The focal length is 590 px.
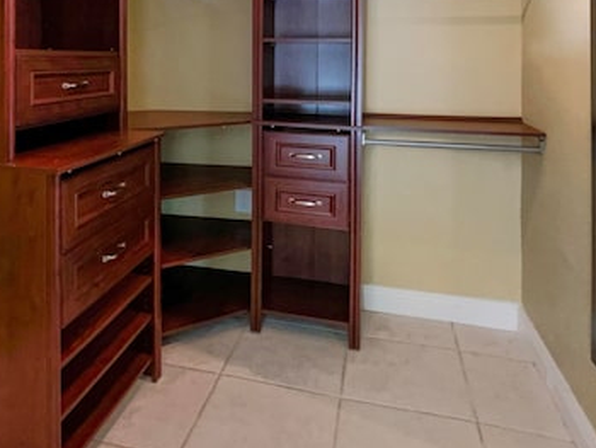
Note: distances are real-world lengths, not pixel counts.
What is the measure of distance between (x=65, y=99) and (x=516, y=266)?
2390mm

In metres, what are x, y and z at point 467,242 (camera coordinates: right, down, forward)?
(0.87, 0.10, 3.25)

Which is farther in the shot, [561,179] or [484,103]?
[484,103]

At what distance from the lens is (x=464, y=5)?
3063 mm

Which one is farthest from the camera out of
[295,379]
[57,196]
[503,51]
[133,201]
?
[503,51]

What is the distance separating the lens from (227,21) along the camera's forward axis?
321 cm

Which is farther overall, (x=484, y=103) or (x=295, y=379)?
(x=484, y=103)

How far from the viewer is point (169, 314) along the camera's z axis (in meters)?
2.89

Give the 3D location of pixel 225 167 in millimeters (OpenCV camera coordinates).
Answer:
(-406, -310, 3227)

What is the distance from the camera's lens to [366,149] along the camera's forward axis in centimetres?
326

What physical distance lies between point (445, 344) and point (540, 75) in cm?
131

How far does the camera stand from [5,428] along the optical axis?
1.62 m

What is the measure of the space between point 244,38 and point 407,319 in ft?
5.78

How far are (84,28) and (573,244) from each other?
2.01 meters

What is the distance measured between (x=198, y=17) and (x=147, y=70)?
0.42 metres

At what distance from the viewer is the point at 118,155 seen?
6.42 feet

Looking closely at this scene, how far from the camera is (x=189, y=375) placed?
2.55 m

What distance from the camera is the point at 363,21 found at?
3022 mm

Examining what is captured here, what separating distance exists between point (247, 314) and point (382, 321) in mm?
726

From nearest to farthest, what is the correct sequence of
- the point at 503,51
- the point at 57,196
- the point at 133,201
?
the point at 57,196 < the point at 133,201 < the point at 503,51

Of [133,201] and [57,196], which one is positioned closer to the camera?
[57,196]

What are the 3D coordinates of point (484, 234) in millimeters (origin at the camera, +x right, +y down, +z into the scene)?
(946, 52, 3226)

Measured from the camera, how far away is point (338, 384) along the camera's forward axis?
2.58m
